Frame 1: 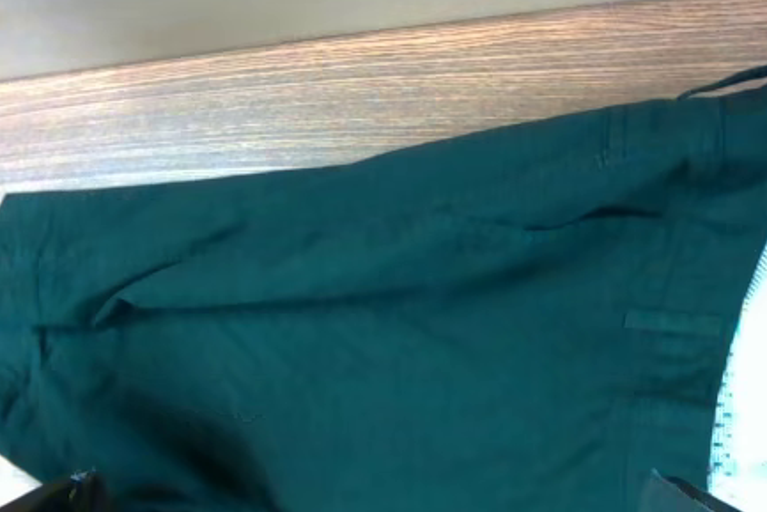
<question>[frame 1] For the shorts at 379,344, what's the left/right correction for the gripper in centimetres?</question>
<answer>right 0.2 cm</answer>
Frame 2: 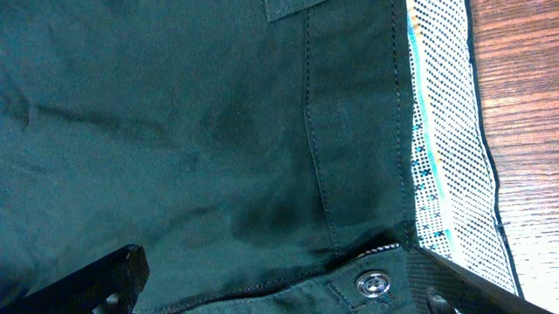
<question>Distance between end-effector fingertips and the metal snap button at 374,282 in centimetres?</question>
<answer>6.4 cm</answer>
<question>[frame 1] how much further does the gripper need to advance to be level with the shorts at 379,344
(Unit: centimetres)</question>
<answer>23.0 cm</answer>
